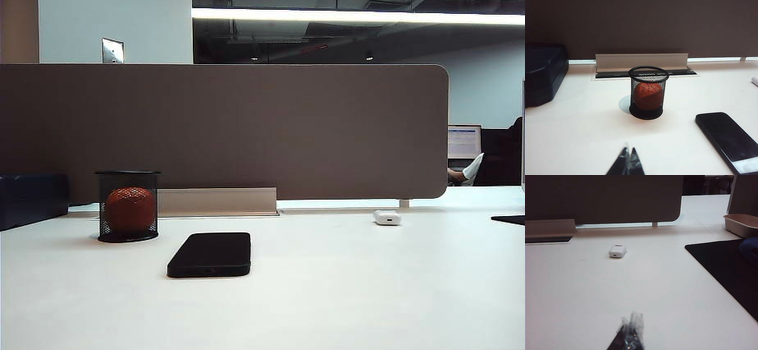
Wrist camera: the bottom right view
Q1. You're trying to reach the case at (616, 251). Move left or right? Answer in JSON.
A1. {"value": "left"}

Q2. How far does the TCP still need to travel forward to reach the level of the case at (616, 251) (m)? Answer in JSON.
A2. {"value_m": 0.354}

